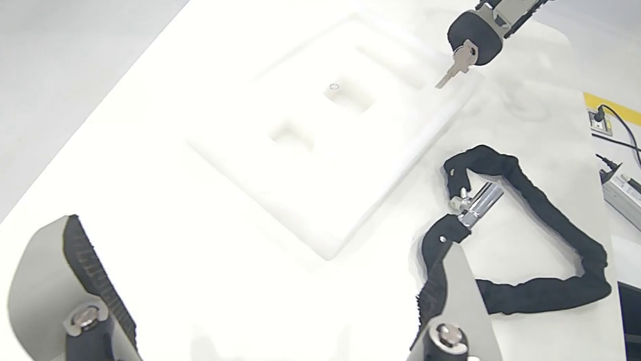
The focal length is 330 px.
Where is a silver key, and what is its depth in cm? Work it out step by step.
Location: (466, 55)
Edges: (437, 88), (474, 45)
Span in the image = √((474 − 437)² + (88 − 45)²) = 57 px
Real span ≈ 5.8 cm
Distance = focal length × real span / span in the image = 330 × 5.8 / 57 = 33.6 cm
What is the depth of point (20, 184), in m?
1.01
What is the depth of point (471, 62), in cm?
34.0
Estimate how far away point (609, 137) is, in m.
1.28
